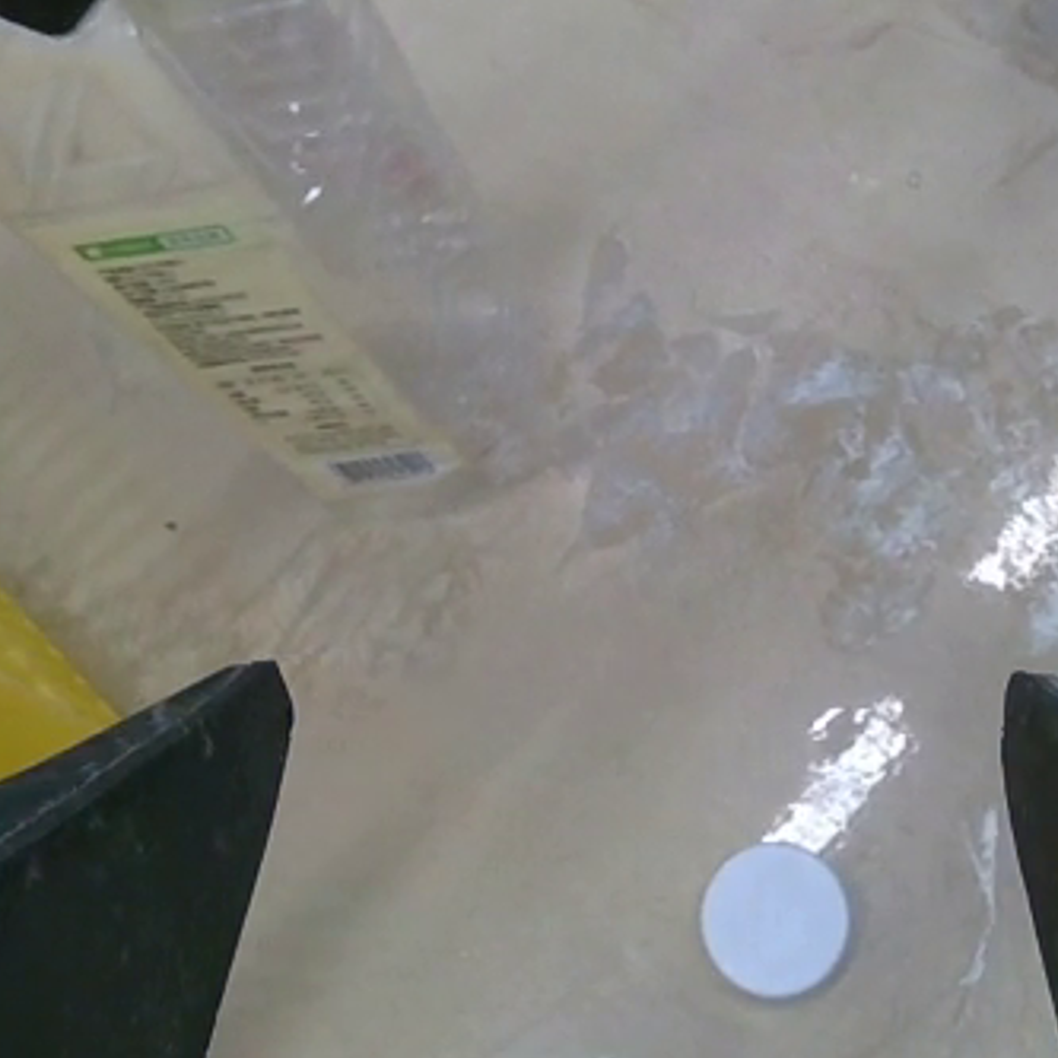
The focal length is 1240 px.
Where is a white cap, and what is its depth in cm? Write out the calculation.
Location: (773, 907)
Opposite edges: (775, 843), (775, 999)
Size in the image = 999 - 843 = 156 px
Actual size ≈ 3.9 cm
Distance from the camera = focal length * actual size / size in the image = 1240 * 3.9 / 156 = 31.0 cm
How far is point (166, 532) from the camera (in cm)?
41.1
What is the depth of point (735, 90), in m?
0.450
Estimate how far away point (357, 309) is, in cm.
28.9
